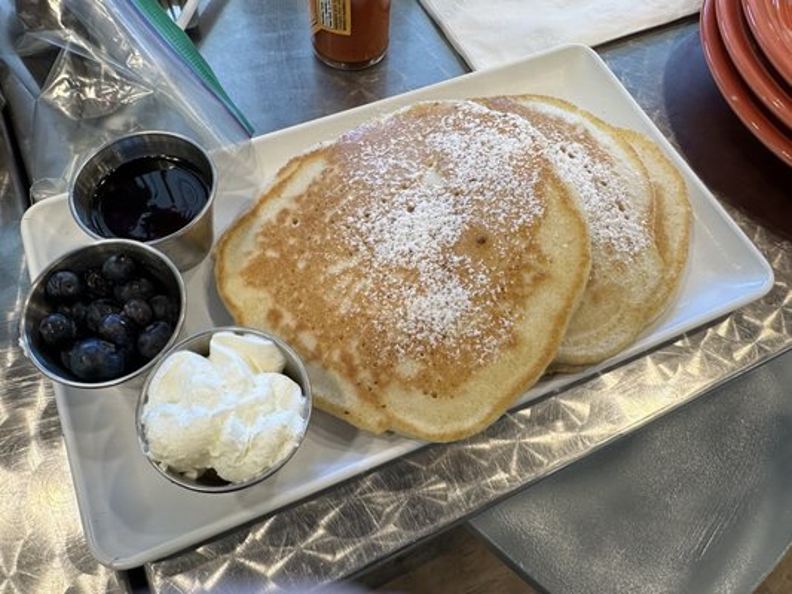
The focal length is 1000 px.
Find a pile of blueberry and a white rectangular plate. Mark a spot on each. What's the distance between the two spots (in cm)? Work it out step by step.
Pile of blueberry: pixel (107, 318), depth ≈ 42.4 cm
White rectangular plate: pixel (336, 444), depth ≈ 44.7 cm
Gap across the image ≈ 11.1 cm
Depth gap = 44.7 − 42.4 = 2.3 cm
Total distance = √(gap across the image² + depth gap²) = √(11.1² + 2.3²) = 11.3 cm
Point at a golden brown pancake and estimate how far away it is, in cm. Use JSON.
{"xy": [415, 268], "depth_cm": 45.3}
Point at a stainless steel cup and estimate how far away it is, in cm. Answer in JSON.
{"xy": [143, 147], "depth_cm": 48.7}
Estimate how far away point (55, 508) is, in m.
0.454
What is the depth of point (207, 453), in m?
0.401
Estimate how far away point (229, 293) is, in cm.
47.0
